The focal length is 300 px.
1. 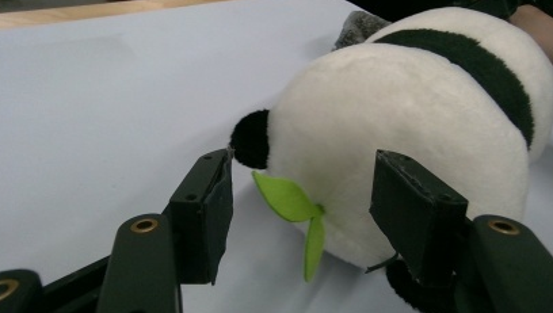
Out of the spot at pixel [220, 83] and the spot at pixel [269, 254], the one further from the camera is the spot at pixel [220, 83].
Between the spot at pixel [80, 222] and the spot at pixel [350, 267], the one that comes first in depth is the spot at pixel [80, 222].
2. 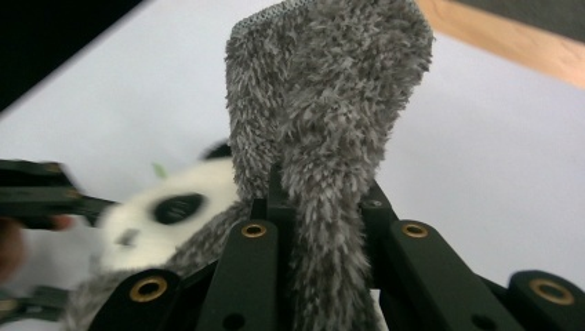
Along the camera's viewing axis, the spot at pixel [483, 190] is 22.0cm out.
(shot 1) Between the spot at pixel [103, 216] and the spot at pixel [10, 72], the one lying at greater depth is the spot at pixel [10, 72].
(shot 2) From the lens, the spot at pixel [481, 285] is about 5.5cm away.
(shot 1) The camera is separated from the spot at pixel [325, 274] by 17.7cm.
